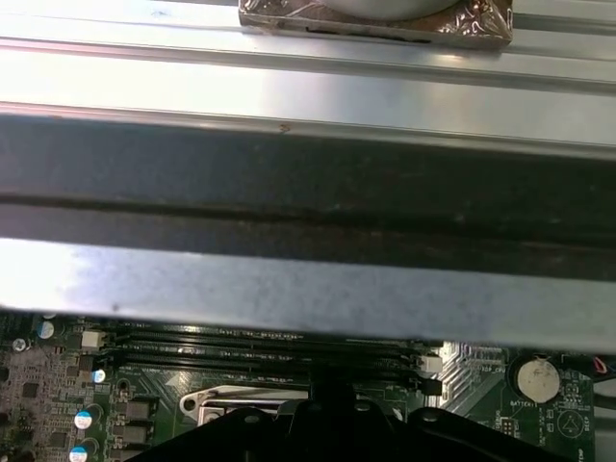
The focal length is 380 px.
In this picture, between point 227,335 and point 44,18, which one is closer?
point 227,335

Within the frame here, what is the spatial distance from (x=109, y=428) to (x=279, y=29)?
230 mm

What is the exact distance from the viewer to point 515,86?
0.743ft

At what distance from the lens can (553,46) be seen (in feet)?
0.751

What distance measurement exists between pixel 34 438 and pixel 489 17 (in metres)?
0.322

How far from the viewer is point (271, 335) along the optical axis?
17.9cm

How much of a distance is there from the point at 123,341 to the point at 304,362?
84 millimetres

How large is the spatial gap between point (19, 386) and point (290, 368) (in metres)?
0.126

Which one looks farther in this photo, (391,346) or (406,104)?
(406,104)

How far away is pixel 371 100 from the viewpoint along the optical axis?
22.4 cm

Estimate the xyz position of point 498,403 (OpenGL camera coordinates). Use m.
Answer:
(0.091, -0.079, -0.178)

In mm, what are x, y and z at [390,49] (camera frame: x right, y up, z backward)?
(50, 111, -227)

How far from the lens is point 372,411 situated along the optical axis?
0.109m

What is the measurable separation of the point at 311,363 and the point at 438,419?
83 mm

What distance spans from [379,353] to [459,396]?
0.043m

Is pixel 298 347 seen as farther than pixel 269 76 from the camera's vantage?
No

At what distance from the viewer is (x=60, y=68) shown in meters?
0.223

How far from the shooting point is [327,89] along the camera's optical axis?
0.737ft

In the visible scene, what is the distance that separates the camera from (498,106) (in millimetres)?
224

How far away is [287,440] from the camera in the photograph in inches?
3.66

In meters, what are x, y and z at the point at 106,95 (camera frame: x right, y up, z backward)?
(-0.117, 0.082, -0.222)
